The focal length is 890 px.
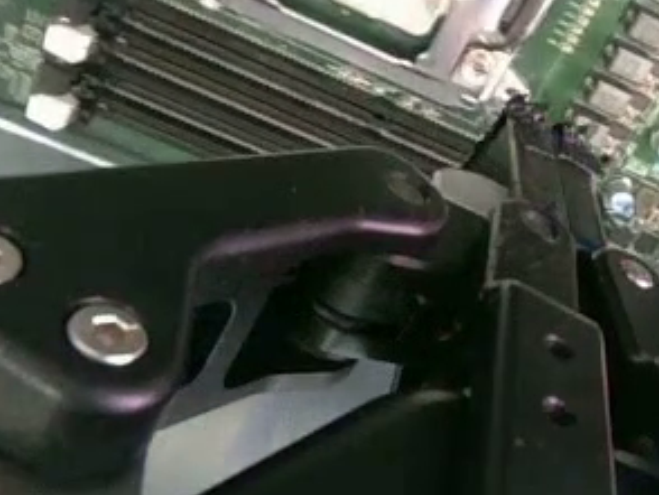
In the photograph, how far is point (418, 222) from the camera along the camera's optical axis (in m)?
0.106

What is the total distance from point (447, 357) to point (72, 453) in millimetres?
46

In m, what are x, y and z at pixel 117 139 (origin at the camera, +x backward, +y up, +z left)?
(-0.254, 0.030, 0.057)

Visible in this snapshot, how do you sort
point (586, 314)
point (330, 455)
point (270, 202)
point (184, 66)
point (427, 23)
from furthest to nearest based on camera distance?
point (184, 66) → point (427, 23) → point (586, 314) → point (270, 202) → point (330, 455)

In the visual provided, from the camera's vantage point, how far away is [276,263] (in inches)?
3.79

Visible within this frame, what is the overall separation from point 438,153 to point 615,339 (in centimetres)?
14.1

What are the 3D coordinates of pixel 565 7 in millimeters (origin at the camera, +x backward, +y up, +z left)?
(-215, 60, -59)

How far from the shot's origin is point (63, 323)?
0.072m

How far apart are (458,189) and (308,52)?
4.53 inches

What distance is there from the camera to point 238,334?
10.0 centimetres

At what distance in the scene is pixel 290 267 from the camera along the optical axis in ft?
0.323

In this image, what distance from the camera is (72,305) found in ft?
0.243

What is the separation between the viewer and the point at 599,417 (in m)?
0.082

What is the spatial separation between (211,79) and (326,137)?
0.033 m

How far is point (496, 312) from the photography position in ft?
0.308

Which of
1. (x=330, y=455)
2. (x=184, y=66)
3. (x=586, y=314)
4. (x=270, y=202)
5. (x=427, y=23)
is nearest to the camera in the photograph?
(x=330, y=455)

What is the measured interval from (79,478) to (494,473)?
0.032 m

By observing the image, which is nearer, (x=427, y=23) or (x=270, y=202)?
(x=270, y=202)

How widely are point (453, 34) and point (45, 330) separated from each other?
166mm

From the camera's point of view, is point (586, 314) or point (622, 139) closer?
point (586, 314)

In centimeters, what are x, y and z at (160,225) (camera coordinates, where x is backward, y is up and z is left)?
(-8.7, 0.2, 1.5)

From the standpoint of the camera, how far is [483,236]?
0.118 meters
